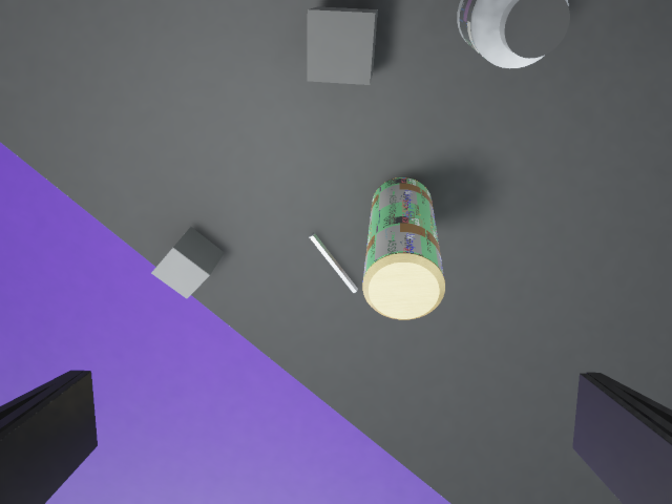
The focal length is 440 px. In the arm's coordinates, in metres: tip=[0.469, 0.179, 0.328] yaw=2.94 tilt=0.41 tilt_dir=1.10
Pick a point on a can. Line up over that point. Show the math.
Can: at (403, 252)
Spot straight below the gripper: (380, 97)
Gap right in the picture: about 0.021 m
Gap up in the picture: about -0.065 m
Picture right, in the arm's axes = (cos(yaw), sin(yaw)) = (cos(2.94), sin(2.94)) = (-0.980, 0.200)
Picture up, in the arm's axes = (-sin(yaw), cos(yaw)) = (-0.200, -0.980)
Move = gap right * picture right + gap up * picture up = 0.021 * (-0.980, 0.200) + (-0.065) * (-0.200, -0.980) = (-0.008, 0.068) m
Target = tip + move = (0.469, 0.179) + (-0.008, 0.068) = (0.461, 0.247) m
Distance to move = sqrt((-0.008)^2 + 0.068^2) = 0.068 m
Already lined up (within 0.02 m)? 0.068 >= 0.02, so no
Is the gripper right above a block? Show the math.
Block: at (341, 45)
Spot straight below the gripper: (380, 97)
Gap right in the picture: about -0.027 m
Gap up in the picture: about 0.041 m
Picture right, in the arm's axes = (cos(yaw), sin(yaw)) = (cos(2.94), sin(2.94)) = (-0.980, 0.200)
Picture up, in the arm's axes = (-sin(yaw), cos(yaw)) = (-0.200, -0.980)
Move = gap right * picture right + gap up * picture up = -0.027 * (-0.980, 0.200) + 0.041 * (-0.200, -0.980) = (0.018, -0.046) m
Target = tip + move = (0.469, 0.179) + (0.018, -0.046) = (0.487, 0.133) m
Distance to move = sqrt(0.018^2 + (-0.046)^2) = 0.049 m
Lined up (within 0.02 m)? 0.049 >= 0.02, so no
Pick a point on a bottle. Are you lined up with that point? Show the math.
Bottle: at (513, 28)
Spot straight below the gripper: (380, 97)
Gap right in the picture: about 0.066 m
Gap up in the picture: about 0.058 m
Picture right, in the arm's axes = (cos(yaw), sin(yaw)) = (cos(2.94), sin(2.94)) = (-0.980, 0.200)
Picture up, in the arm's axes = (-sin(yaw), cos(yaw)) = (-0.200, -0.980)
Move = gap right * picture right + gap up * picture up = 0.066 * (-0.980, 0.200) + 0.058 * (-0.200, -0.980) = (-0.076, -0.044) m
Target = tip + move = (0.469, 0.179) + (-0.076, -0.044) = (0.393, 0.135) m
Distance to move = sqrt((-0.076)^2 + (-0.044)^2) = 0.088 m
Lined up (within 0.02 m)? 0.088 >= 0.02, so no
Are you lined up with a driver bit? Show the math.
Driver bit: at (333, 263)
Spot straight below the gripper: (380, 97)
Gap right in the picture: about -0.038 m
Gap up in the picture: about -0.156 m
Picture right, in the arm's axes = (cos(yaw), sin(yaw)) = (cos(2.94), sin(2.94)) = (-0.980, 0.200)
Picture up, in the arm's axes = (-sin(yaw), cos(yaw)) = (-0.200, -0.980)
Move = gap right * picture right + gap up * picture up = -0.038 * (-0.980, 0.200) + (-0.156) * (-0.200, -0.980) = (0.068, 0.145) m
Target = tip + move = (0.469, 0.179) + (0.068, 0.145) = (0.537, 0.324) m
Distance to move = sqrt(0.068^2 + 0.145^2) = 0.160 m
Lined up (within 0.02 m)? 0.160 >= 0.02, so no
